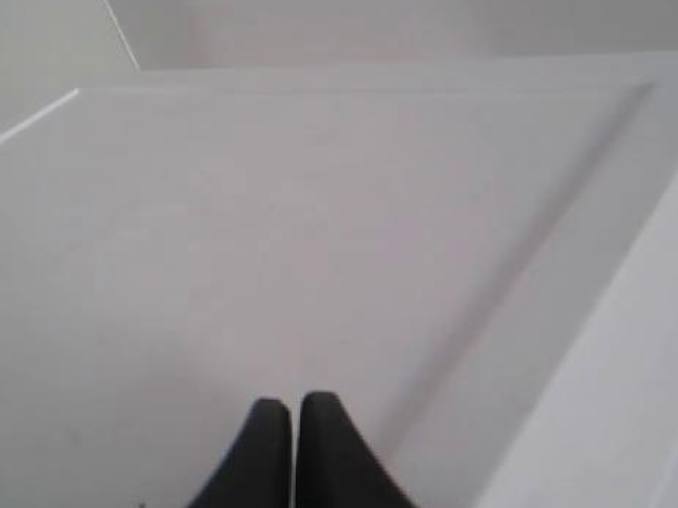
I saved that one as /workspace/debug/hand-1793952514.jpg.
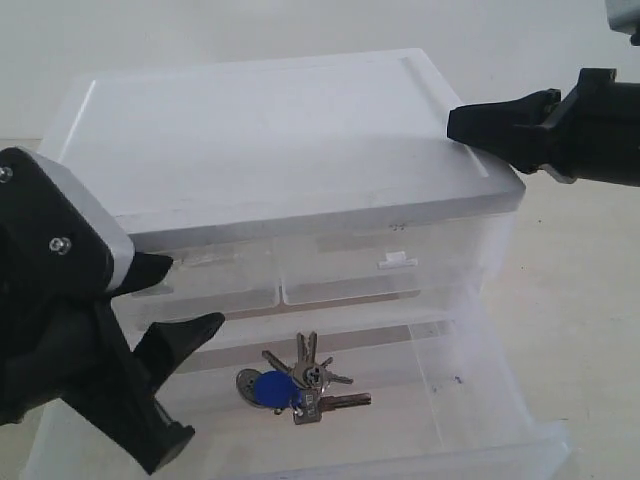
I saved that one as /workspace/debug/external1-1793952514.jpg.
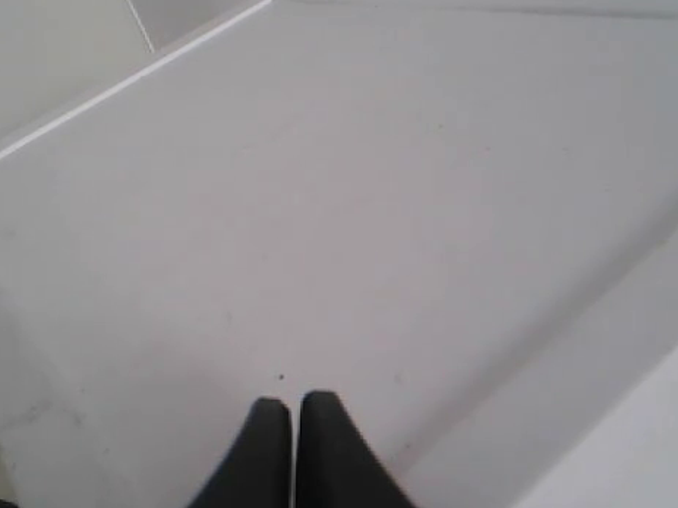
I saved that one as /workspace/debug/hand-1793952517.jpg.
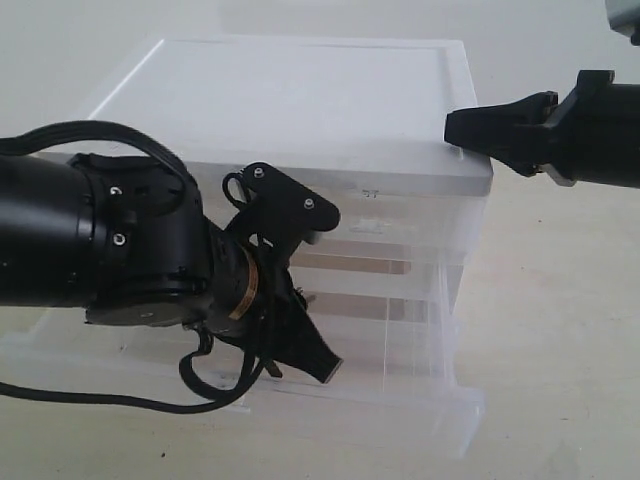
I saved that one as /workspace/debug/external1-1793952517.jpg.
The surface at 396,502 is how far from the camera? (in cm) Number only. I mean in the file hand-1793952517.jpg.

8.5

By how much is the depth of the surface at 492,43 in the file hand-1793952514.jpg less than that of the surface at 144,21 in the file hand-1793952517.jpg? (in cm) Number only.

34.4

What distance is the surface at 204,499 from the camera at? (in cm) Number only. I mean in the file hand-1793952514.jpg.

8.4

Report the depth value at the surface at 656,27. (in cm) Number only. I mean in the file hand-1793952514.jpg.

46.6

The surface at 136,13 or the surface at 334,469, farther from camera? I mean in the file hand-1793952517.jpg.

surface at 136,13

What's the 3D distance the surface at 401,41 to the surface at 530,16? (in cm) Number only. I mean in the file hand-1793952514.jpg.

12.8

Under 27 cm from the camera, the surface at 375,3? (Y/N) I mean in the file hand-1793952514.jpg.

N.

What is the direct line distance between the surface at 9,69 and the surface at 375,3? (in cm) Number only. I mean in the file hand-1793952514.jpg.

42.1

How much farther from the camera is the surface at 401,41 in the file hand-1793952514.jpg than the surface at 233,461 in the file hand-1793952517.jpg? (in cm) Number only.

52.4

